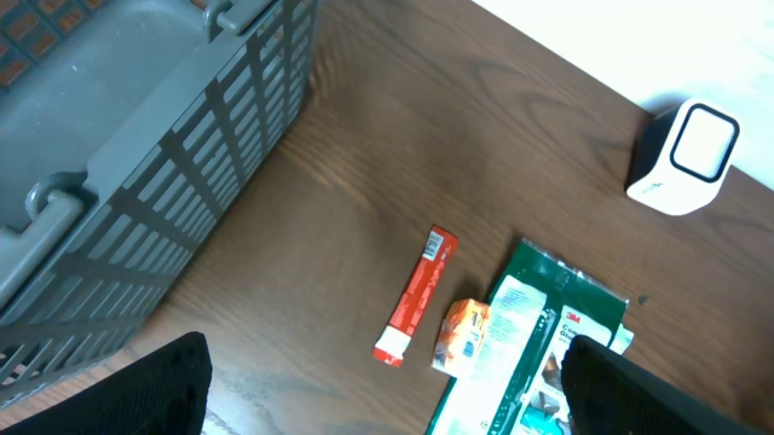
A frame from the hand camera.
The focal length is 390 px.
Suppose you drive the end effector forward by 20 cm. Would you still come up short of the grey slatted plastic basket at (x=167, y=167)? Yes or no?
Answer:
No.
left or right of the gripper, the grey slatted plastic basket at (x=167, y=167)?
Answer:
Left.
